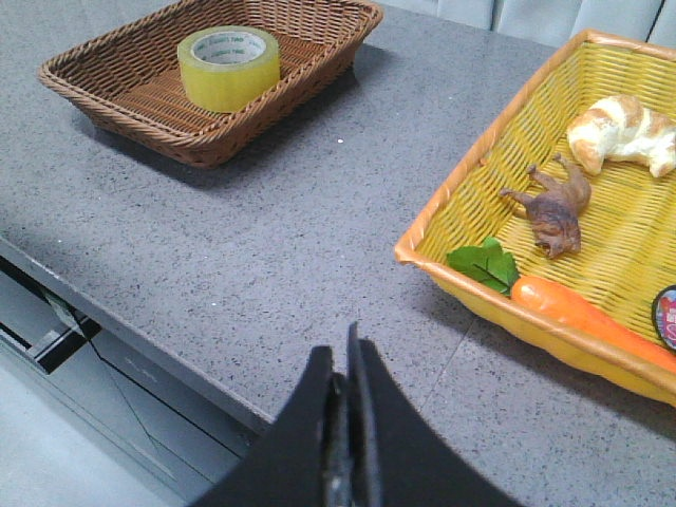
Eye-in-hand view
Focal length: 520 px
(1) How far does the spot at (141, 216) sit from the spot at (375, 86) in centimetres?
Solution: 32.6
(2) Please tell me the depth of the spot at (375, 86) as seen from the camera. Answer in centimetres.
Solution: 64.2
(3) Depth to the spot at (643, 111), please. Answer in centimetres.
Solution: 48.4
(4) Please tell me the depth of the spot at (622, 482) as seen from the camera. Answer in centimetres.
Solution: 31.4
